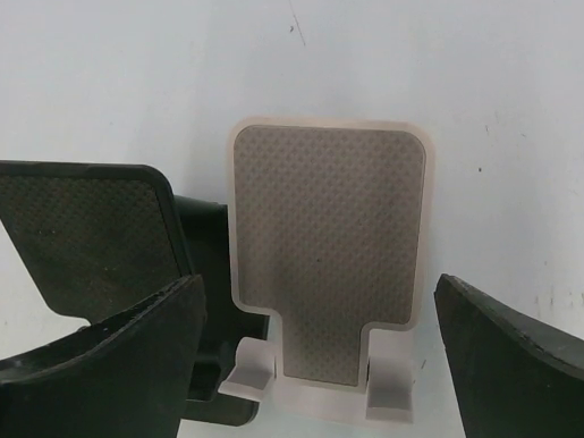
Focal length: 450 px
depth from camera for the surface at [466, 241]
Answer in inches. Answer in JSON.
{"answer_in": 8.9}
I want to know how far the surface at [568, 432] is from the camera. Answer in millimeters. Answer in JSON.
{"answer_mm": 66}
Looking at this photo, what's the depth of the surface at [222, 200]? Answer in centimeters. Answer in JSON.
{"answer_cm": 26.5}
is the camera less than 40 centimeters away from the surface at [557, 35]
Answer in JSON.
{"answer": true}
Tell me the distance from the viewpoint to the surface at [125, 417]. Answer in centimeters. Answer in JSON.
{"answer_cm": 9.3}
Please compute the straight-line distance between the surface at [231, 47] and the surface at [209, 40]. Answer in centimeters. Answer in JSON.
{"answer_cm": 1.8}
